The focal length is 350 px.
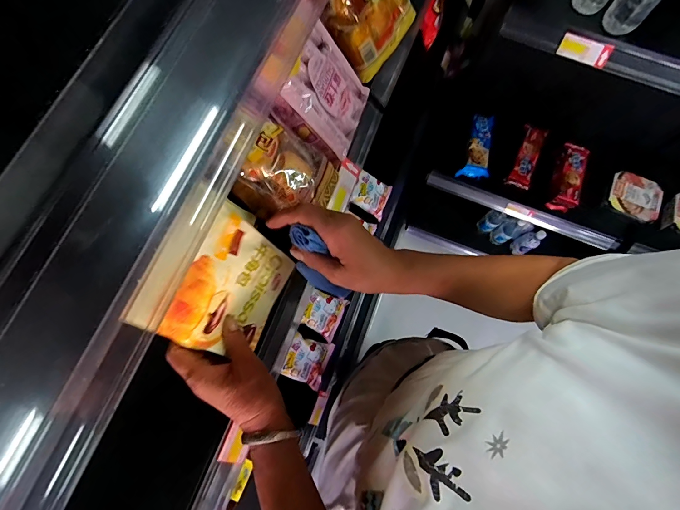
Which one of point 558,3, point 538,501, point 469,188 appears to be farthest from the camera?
point 469,188

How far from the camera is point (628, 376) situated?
189 millimetres

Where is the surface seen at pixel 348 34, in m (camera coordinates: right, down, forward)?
(0.012, -0.327, 0.522)

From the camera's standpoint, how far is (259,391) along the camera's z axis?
0.36 meters

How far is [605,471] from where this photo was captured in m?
0.17

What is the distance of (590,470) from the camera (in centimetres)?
17.8

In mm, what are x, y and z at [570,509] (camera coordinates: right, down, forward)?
(115, 127, 176)

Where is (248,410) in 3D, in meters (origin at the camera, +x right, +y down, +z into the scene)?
(-0.091, 0.155, 0.349)

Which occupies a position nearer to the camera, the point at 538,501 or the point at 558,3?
the point at 538,501

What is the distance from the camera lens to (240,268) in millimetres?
387

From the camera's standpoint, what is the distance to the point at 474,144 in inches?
46.91

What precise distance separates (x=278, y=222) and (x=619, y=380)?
1.022ft

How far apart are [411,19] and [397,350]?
0.56 m

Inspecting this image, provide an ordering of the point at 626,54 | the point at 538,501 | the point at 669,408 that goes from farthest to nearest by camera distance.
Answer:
the point at 626,54, the point at 538,501, the point at 669,408

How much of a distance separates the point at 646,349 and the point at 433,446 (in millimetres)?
156

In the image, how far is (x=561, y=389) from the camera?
21.4cm

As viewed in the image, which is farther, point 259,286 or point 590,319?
point 259,286

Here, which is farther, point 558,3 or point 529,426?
point 558,3

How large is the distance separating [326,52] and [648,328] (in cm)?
46.6

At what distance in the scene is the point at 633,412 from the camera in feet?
0.58

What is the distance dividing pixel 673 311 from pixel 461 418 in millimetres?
148

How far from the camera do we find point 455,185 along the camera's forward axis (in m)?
1.25
